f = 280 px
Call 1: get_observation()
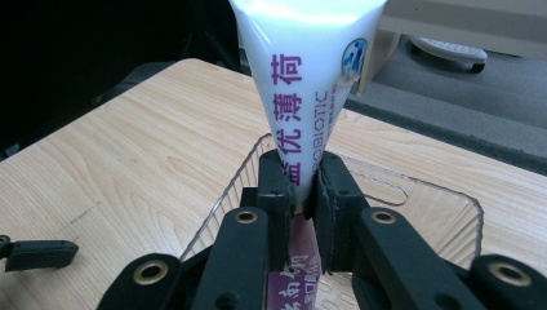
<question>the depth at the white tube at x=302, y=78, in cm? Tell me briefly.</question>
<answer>Maybe 6.9 centimetres.</answer>
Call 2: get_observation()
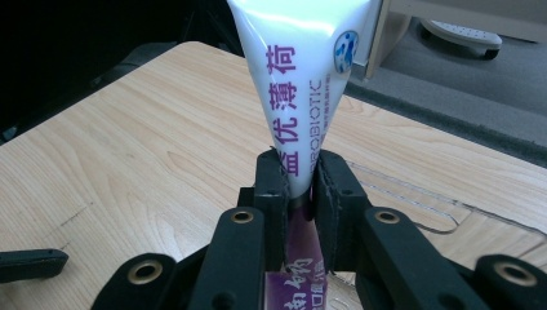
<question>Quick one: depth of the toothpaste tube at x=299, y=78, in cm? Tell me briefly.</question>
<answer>The toothpaste tube at x=299, y=78 sits about 7.2 centimetres away.</answer>
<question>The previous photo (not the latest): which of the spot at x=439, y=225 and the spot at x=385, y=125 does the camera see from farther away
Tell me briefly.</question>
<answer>The spot at x=385, y=125 lies farther out.</answer>
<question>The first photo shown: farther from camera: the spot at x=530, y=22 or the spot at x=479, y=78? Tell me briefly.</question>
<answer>The spot at x=479, y=78 is farther.</answer>
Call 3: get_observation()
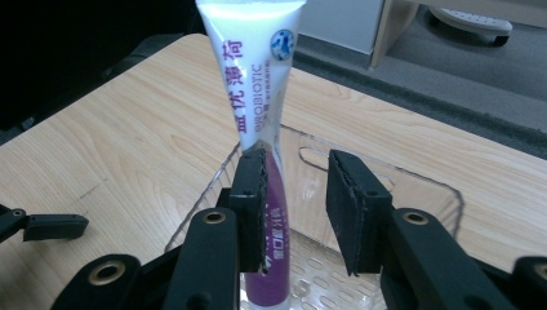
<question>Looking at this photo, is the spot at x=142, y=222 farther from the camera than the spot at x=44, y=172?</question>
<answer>No</answer>
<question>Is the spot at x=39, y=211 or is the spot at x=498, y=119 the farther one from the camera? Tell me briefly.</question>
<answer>The spot at x=498, y=119, by depth.</answer>
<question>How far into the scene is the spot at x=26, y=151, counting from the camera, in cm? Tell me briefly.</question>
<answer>Looks like 31.7 centimetres.</answer>
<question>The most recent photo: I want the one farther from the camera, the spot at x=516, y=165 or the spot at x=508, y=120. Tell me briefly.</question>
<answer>The spot at x=508, y=120 sits farther back.</answer>
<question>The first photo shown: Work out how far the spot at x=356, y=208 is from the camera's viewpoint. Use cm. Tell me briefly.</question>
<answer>Somewhere near 7.5 centimetres.</answer>
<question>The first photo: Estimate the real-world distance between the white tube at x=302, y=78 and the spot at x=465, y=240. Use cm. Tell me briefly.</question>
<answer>The distance is about 10.8 centimetres.</answer>
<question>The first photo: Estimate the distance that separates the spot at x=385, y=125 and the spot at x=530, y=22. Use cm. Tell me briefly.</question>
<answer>Looks like 98.7 centimetres.</answer>
